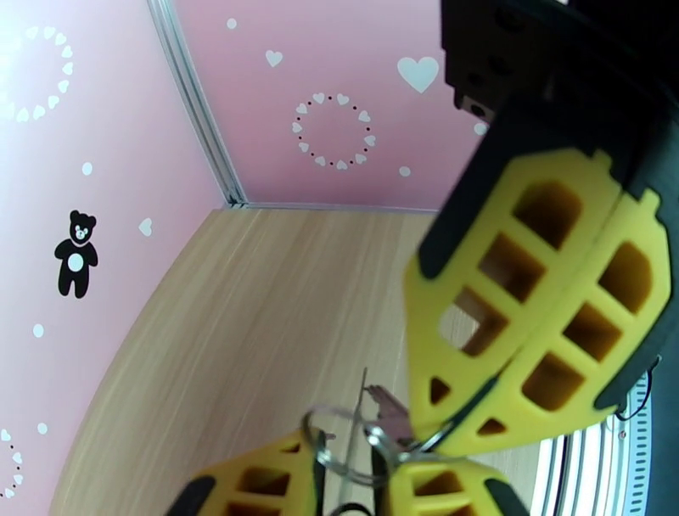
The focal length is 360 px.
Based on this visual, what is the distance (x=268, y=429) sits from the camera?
41.3 cm

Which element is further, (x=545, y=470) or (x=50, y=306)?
(x=50, y=306)

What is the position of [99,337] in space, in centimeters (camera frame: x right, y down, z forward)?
(-45.9, 13.2, 52.3)

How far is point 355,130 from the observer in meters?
0.642

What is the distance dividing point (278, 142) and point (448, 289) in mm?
730

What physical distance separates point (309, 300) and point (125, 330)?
1.260ft

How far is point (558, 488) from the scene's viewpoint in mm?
284

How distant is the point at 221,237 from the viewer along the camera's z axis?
717mm

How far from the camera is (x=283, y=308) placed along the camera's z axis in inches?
21.58

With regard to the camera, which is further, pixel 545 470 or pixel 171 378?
pixel 171 378

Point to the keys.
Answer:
[389, 408]

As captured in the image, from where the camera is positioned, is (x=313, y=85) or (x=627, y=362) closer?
(x=627, y=362)

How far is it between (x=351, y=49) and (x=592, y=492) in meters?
0.734

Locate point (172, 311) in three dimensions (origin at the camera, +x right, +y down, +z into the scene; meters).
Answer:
(-0.324, 0.084, 0.598)

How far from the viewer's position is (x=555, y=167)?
50mm

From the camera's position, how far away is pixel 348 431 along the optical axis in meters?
0.393

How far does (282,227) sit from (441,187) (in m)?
0.321

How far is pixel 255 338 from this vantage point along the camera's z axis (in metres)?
0.519
